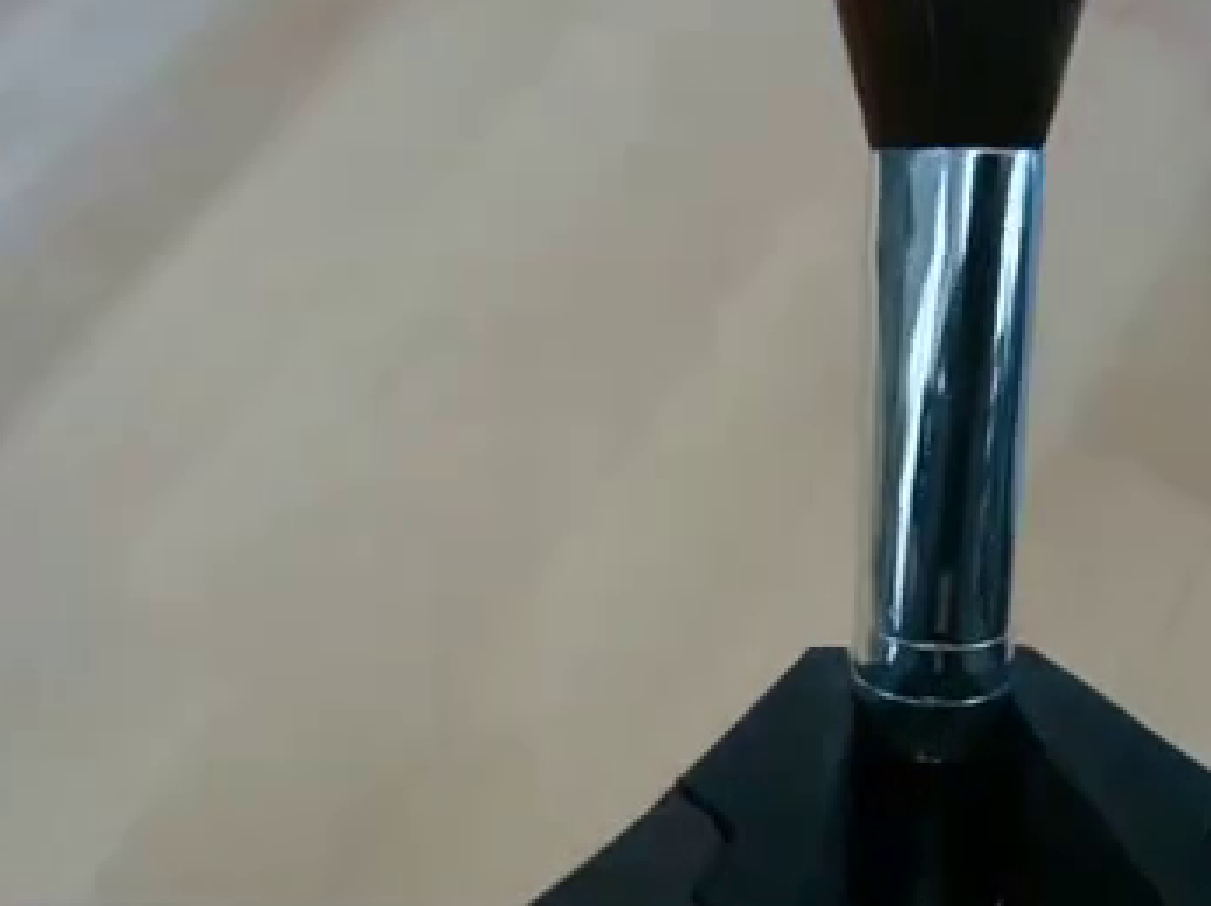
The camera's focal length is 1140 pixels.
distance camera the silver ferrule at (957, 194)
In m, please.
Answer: 0.078 meters.
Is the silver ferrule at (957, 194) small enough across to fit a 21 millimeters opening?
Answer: Yes.
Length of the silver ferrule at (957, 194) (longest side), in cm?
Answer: 4.1 centimeters.
